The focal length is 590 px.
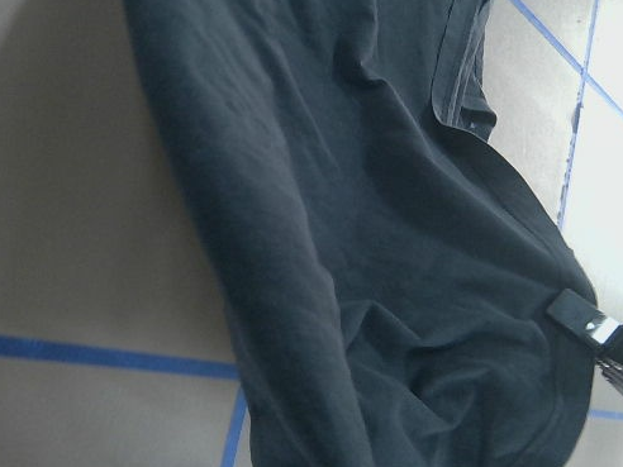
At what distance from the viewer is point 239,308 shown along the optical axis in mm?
263

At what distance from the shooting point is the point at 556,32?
25.63 inches

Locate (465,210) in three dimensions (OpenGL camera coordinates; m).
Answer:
(0.110, 0.016, -0.417)

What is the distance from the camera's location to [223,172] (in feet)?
0.903

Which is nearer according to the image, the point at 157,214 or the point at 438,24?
the point at 157,214

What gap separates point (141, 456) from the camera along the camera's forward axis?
338 millimetres

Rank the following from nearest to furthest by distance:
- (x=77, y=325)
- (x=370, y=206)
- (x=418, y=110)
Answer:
(x=77, y=325) → (x=370, y=206) → (x=418, y=110)

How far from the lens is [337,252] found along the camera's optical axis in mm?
390

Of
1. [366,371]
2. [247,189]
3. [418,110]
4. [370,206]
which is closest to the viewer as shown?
[247,189]

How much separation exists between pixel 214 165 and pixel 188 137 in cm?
2.0

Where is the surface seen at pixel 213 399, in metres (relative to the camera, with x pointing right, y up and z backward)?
(-0.061, -0.103, -0.369)

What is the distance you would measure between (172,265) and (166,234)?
0.060 ft

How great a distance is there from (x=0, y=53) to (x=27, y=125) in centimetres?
3.5

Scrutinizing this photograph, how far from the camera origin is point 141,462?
1.111 ft

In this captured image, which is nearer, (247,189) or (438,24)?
(247,189)

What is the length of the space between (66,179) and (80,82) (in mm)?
50

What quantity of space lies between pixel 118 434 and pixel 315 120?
0.223 m

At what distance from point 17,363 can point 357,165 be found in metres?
0.238

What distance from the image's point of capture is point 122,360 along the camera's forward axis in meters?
0.329

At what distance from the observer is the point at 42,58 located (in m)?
0.295

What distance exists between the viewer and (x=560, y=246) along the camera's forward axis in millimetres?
449

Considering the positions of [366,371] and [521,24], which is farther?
[521,24]

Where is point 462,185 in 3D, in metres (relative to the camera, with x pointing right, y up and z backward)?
(0.109, 0.035, -0.421)
